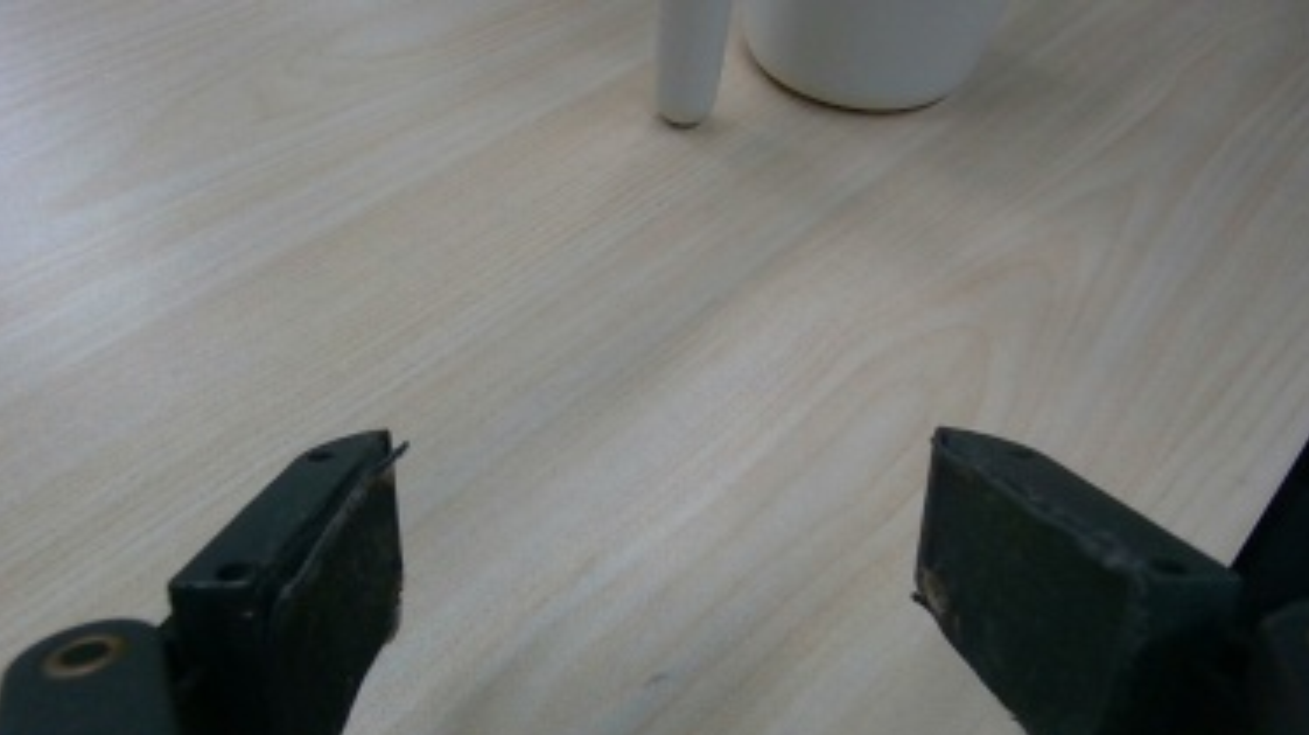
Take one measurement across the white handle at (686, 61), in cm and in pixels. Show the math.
Physical span ≈ 1.6 cm
Edge pixels: (659, 59), (719, 64)
Apparent span = √((719 - 659)² + (64 - 59)²) = 60 px
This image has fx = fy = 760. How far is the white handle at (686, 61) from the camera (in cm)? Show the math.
Depth = focal length × physical span / apparent span = 760 × 1.6 / 60 = 20.3 cm
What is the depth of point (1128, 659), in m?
0.067
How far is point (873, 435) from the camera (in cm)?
15.6
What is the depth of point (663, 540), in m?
0.141
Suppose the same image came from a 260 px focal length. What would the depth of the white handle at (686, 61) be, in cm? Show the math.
Depth = focal length × physical span / apparent span = 260 × 1.6 / 60 = 6.9 cm
